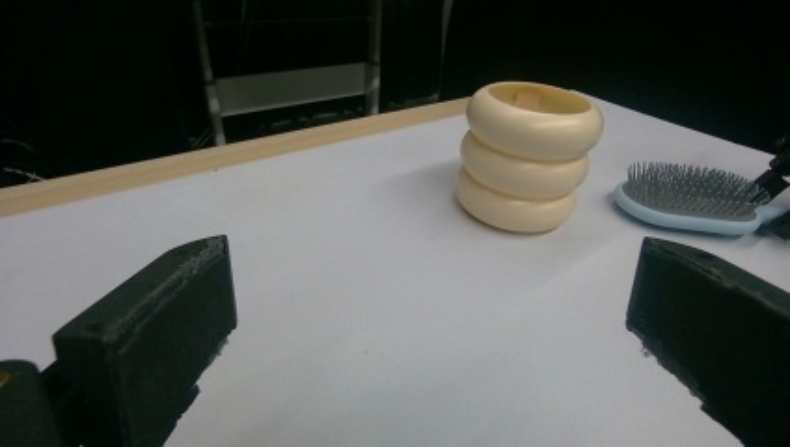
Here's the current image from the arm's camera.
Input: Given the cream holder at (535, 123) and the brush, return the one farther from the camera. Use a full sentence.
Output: Comparing how far the cream holder at (535, 123) and the brush are from the camera, the farther is the brush.
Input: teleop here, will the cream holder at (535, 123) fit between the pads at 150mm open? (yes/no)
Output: Yes.
